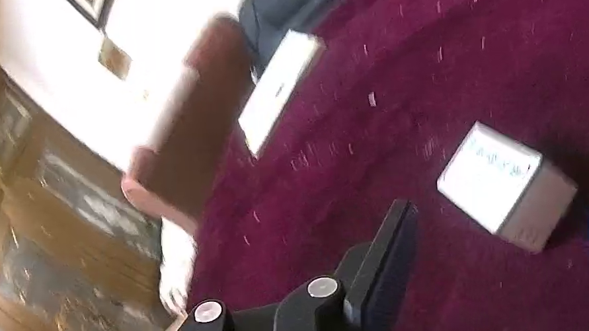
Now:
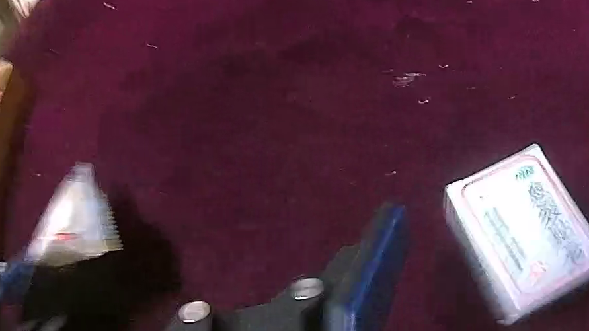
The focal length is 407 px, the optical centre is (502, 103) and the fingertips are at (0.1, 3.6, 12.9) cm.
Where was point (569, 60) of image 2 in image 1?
[519, 61]
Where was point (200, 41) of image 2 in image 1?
[308, 221]
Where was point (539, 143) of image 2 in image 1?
[509, 128]
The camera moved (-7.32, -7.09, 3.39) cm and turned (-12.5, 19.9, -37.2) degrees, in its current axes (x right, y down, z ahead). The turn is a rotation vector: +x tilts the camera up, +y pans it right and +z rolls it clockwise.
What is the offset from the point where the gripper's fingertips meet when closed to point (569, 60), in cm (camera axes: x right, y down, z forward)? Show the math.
Same point in image 1: (519, 61)
Lens distortion: small
Corrected for the turn = (519, 61) rotated by (12.5, -19.9, 37.2) degrees = (435, -56)
Shift in x = 435 - 569 = -134 px
Pixels from centre = 435 - 502 = -67 px
Depth = (focal length * move right - pixels from centre * move ahead) / shift = (407 * (-7.32) - (-67) * 3.39) / (-134) = (-2979.24 - (-227.13)) / (-134) = -2752.11 / (-134) = 20.5 cm
Right of the camera = (x - centre x) * depth / focal length = (569 - 502) * 20.5 / 407 = 3.4 cm
Down from the camera = (y - centre y) * depth / focal length = (60 - 103) * 20.5 / 407 = -2.2 cm
Offset = (right, down, depth) - fingertips = (3.4, -2.2, 20.5) - (0.1, 3.6, 12.9) = (3.3, -5.8, 7.6) cm
Between the fingers? no
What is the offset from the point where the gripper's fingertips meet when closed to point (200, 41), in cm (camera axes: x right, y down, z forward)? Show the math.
Same point in image 1: (308, 221)
Lens distortion: large, but it has little effect on this depth
Corrected for the turn = (308, 221) rotated by (12.5, -19.9, 37.2) degrees = (86, -79)
Shift in y = -79 - 41 = -120 px
Pixels from centre = -79 - 103 = -182 px
Depth = (focal length * move down - pixels from centre * move ahead) / shift = (407 * (-7.09) - (-182) * 3.39) / (-120) = (-2885.63 - (-616.98)) / (-120) = -2268.65 / (-120) = 18.9 cm
Right of the camera ≈ -17.8 cm
Down from the camera ≈ -3.7 cm
Offset = (right, down, depth) - fingertips = (-17.8, -3.7, 18.9) - (0.1, 3.6, 12.9) = (-17.9, -7.3, 6.0) cm
Between the fingers? no
